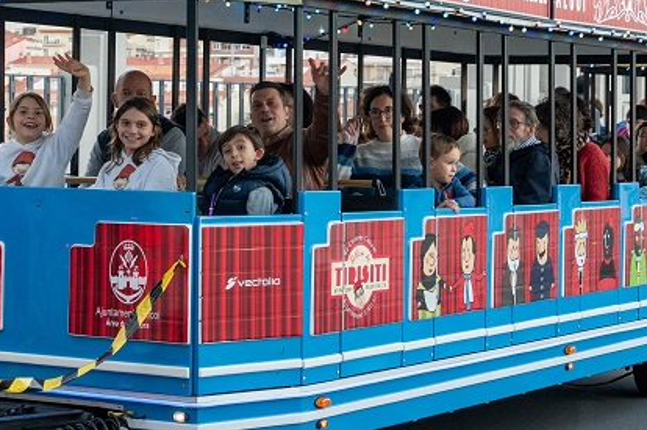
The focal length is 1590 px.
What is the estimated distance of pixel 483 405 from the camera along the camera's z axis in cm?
1081

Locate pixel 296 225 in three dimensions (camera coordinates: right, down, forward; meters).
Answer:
(-0.13, 0.05, 7.39)

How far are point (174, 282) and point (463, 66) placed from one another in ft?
20.4

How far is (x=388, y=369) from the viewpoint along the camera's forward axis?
8043mm

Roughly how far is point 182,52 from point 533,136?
9.79ft

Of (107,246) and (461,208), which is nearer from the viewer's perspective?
(107,246)

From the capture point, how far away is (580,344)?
9895 mm

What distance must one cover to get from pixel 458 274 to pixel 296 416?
1707 mm

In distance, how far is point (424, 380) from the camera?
27.4 ft

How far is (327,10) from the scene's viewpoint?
7641 millimetres

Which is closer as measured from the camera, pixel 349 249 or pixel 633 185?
pixel 349 249

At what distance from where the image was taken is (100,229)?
7253 mm

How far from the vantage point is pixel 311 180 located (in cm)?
841

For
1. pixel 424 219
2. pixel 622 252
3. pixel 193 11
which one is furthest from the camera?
pixel 622 252

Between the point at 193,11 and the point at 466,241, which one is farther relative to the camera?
the point at 466,241

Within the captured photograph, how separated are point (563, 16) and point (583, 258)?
5.07ft

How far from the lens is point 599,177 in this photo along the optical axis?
10.3 metres

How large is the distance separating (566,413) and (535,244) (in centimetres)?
160

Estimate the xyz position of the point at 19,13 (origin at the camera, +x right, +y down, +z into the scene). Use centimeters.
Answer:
(-163, -108, 858)

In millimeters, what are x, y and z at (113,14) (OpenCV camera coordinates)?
(-1202, -1145, 9140)

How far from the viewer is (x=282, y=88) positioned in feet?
27.8

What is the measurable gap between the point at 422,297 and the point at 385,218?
562mm

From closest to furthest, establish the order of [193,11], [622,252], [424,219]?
[193,11]
[424,219]
[622,252]
